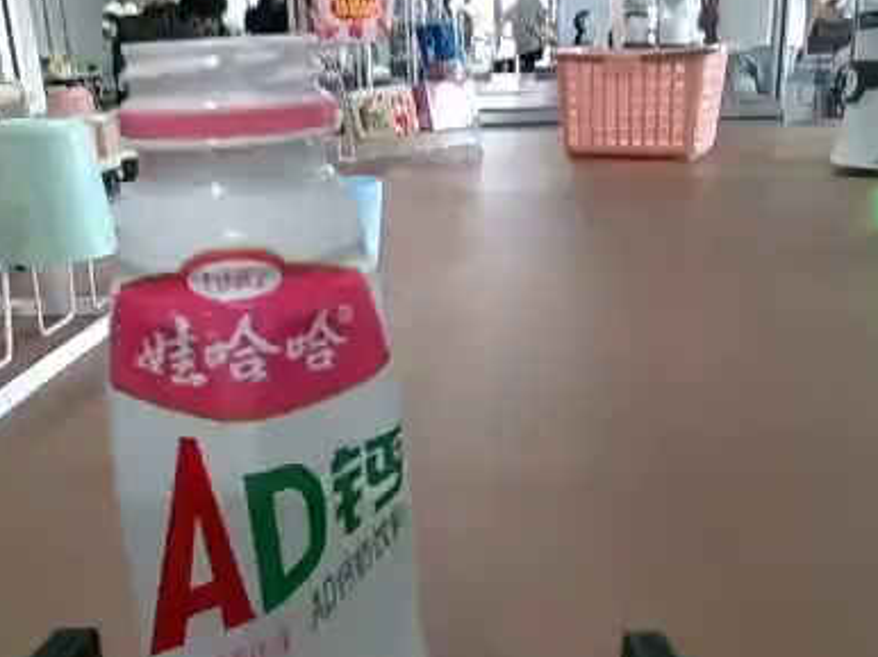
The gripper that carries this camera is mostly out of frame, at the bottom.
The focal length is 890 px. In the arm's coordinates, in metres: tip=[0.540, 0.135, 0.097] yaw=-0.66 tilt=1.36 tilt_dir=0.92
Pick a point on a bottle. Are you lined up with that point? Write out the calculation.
Bottle: pixel (253, 380)
Where the gripper would land if lowered straight down: below the image
Offset right in the image ~ -0.017 m
Offset up in the image ~ 0.012 m
Image right, in the arm's axes = (cos(yaw), sin(yaw)) = (cos(-0.66), sin(-0.66)) = (0.790, -0.613)
Image up, in the arm's axes = (-sin(yaw), cos(yaw)) = (0.613, 0.790)
Move = offset right * image right + offset up * image up = -0.017 * (0.790, -0.613) + 0.012 * (0.613, 0.790) = (-0.006, 0.020) m
New position = tip + move = (0.540, 0.135) + (-0.006, 0.020) = (0.534, 0.155) m
Length of the move = sqrt((-0.006)**2 + 0.020**2) = 0.021 m
Lined up (within 0.02 m)? 0.021 >= 0.02, so no
